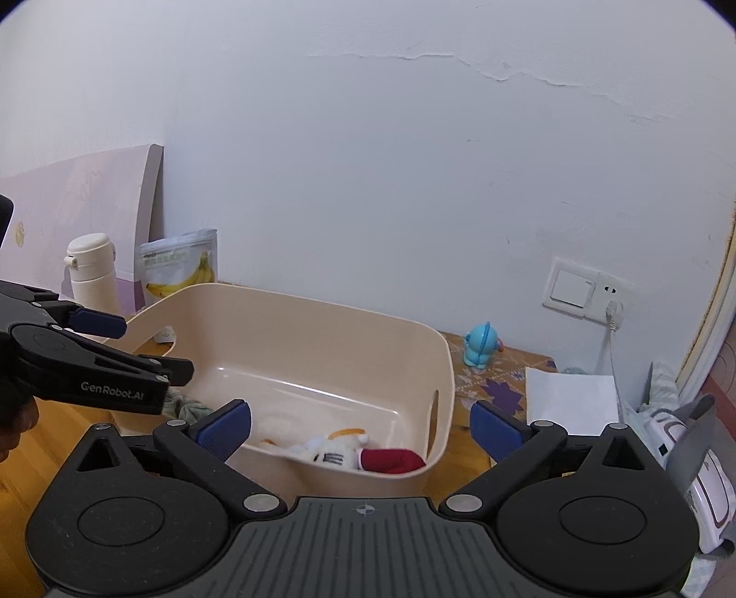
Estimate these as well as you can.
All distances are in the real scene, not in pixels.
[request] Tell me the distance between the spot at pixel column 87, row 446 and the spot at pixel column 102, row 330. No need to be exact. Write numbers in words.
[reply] one hundred eighty-five millimetres
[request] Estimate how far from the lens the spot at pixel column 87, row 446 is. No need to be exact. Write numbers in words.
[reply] sixty-five millimetres
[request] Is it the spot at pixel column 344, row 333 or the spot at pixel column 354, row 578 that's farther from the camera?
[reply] the spot at pixel column 344, row 333
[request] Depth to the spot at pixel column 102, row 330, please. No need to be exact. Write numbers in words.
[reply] two hundred two millimetres
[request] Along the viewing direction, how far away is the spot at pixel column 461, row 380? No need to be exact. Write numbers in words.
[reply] four hundred seventy-three millimetres
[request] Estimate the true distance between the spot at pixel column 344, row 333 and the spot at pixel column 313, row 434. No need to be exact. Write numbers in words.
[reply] one hundred thirteen millimetres
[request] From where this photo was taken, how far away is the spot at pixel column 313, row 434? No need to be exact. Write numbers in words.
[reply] three hundred forty-nine millimetres
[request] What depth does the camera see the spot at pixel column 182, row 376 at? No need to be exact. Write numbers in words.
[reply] two hundred nine millimetres
